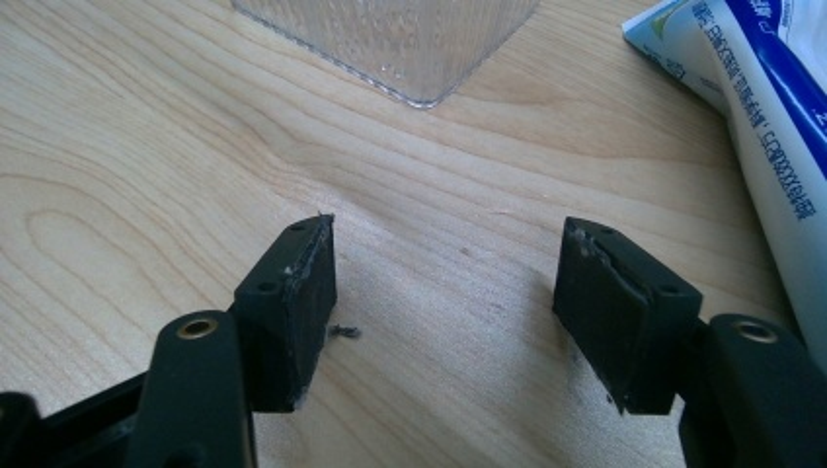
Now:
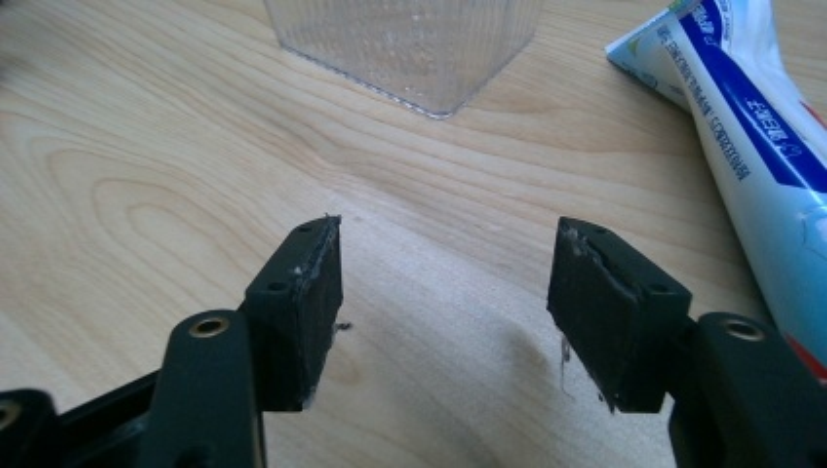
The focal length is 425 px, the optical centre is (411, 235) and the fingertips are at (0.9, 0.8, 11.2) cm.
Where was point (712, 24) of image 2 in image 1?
[769, 5]
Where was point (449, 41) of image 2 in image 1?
[436, 9]
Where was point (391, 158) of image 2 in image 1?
[360, 158]
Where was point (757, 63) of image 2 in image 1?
[818, 57]
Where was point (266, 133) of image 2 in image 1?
[208, 120]
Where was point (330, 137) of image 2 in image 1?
[287, 128]
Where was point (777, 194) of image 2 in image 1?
out of view
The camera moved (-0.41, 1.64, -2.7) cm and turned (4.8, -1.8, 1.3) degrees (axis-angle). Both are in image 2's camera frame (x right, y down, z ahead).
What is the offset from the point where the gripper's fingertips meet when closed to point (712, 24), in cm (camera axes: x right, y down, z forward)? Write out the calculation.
In image 1: (769, 5)
Lens distortion: small
Corrected for the turn = (769, 5) rotated by (-4.8, 1.8, -1.3) degrees = (772, 36)
Parallax in x = 772 - 712 = 60 px
Pixels from centre = 772 - 411 = 361 px
Depth = (focal length × move right - pixels from centre × move ahead) / parallax = (425 × (-0.41) - 361 × (-2.7)) / 60 = (-174.25 - (-974.7)) / 60 = 800.45 / 60 = 13.3 cm
Right of the camera = (x - centre x) × depth / focal length = (712 - 411) × 13.3 / 425 = 9.4 cm
Down from the camera = (y - centre y) × depth / focal length = (24 - 235) × 13.3 / 425 = -6.6 cm
From the fingertips = (right, down, depth) - fingertips = (9.4, -6.6, 13.3) - (0.9, 0.8, 11.2) = (8.5, -7.4, 2.1) cm
Between the fingers? no
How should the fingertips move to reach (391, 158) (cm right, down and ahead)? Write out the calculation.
In image 1: (360, 158)
Lens distortion: small
Corrected for the turn = (360, 158) rotated by (-4.8, 1.8, -1.3) degrees = (373, 196)
Parallax in y = 196 - 158 = 38 px
Pixels from centre = 196 - 235 = -39 px
Depth = (focal length × move down - pixels from centre × move ahead) / parallax = (425 × 1.64 - (-39) × (-2.7)) / 38 = (697 - 105.3) / 38 = 591.7 / 38 = 15.6 cm
Right of the camera = (x - centre x) × depth / focal length = (391 - 411) × 15.6 / 425 = -0.7 cm
Down from the camera = (y - centre y) × depth / focal length = (158 - 235) × 15.6 / 425 = -2.8 cm
From the fingertips = (right, down, depth) - fingertips = (-0.7, -2.8, 15.6) - (0.9, 0.8, 11.2) = (-1.6, -3.6, 4.4) cm
Between the fingers? no
